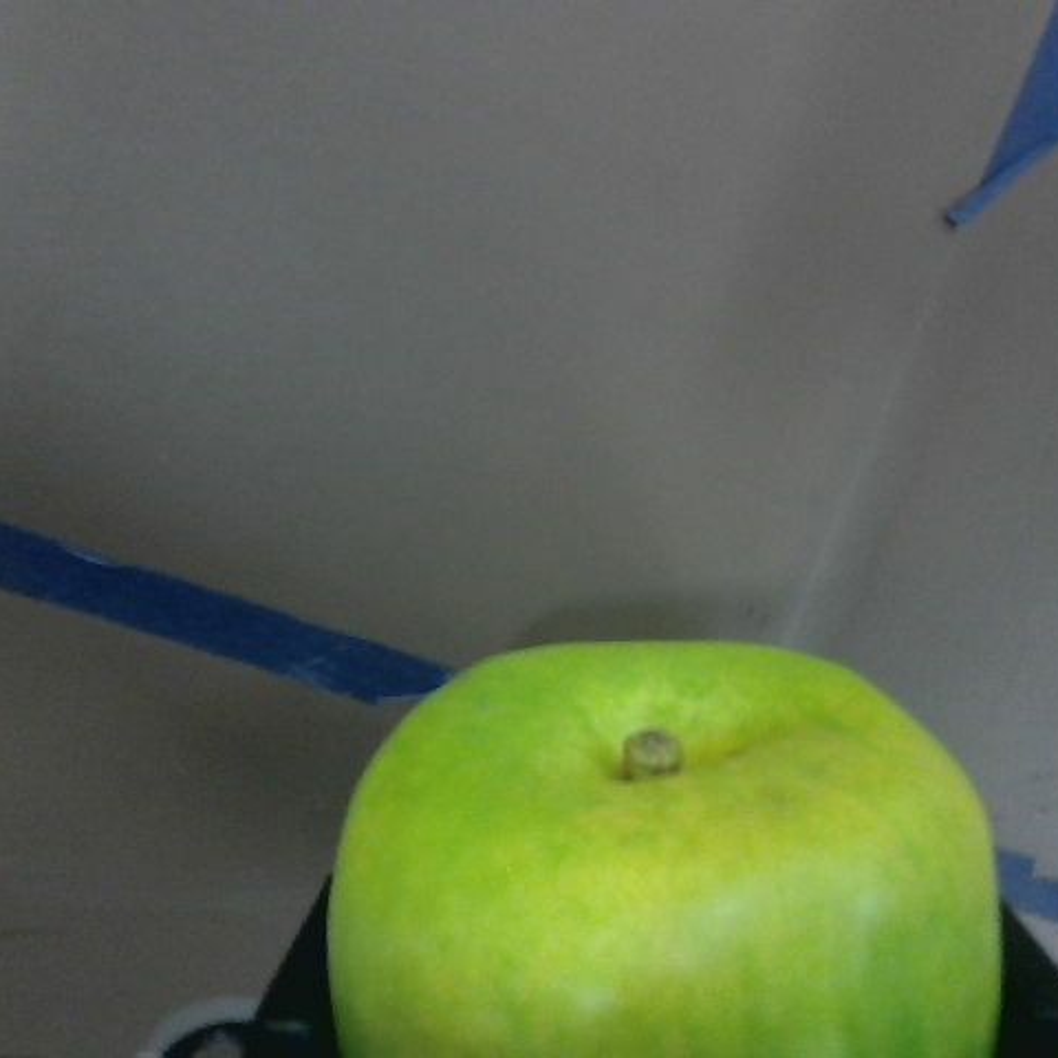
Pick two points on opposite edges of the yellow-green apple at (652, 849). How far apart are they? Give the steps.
Real span: about 7.9 cm
Endpoints: (340, 849), (990, 849)
Apparent span = 990 - 340 = 650 px
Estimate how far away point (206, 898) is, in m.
0.170
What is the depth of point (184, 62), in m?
0.149
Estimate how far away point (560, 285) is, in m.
0.158
